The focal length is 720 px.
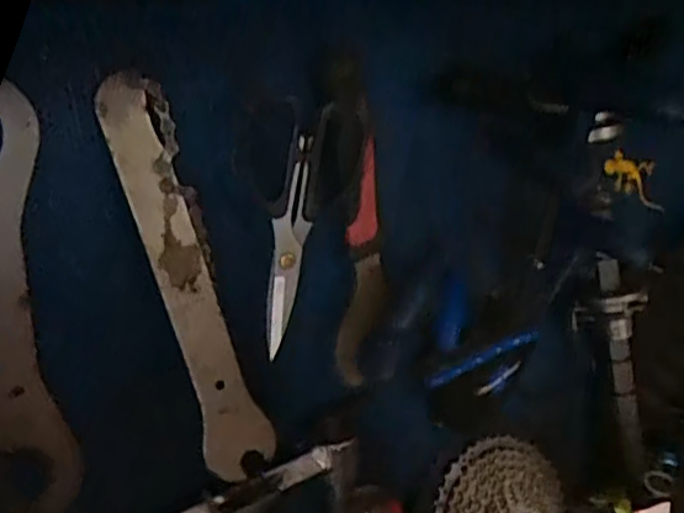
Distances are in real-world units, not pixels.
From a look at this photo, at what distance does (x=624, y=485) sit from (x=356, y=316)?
451mm

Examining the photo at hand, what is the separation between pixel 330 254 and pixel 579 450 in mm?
435

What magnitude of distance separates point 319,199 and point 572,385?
14.96 inches

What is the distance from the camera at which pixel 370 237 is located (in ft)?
1.807

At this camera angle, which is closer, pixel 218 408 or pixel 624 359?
pixel 218 408

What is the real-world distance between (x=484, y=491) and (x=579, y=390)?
0.500 ft

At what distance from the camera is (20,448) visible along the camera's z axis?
1.408 ft

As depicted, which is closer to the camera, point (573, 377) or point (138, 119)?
point (138, 119)

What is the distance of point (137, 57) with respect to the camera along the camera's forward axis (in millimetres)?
424

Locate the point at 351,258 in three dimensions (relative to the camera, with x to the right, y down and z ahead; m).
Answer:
(0.007, 0.001, 0.547)

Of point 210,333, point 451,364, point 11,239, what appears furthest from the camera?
point 451,364

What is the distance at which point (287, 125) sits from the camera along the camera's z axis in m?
0.467

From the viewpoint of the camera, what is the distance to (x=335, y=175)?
0.498m

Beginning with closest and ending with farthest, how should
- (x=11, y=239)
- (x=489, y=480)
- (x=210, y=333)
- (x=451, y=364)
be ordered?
(x=11, y=239), (x=210, y=333), (x=451, y=364), (x=489, y=480)

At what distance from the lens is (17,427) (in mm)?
428

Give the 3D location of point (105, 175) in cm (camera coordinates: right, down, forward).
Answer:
(-14.1, -4.8, 43.1)

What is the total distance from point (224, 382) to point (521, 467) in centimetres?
34.8

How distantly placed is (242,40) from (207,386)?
0.717 feet

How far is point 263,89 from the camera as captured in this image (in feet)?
1.485

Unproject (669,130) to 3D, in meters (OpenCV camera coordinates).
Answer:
(0.332, -0.128, 0.734)

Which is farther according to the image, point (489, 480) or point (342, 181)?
point (489, 480)

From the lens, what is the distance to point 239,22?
0.434 meters

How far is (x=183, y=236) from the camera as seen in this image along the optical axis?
1.481ft
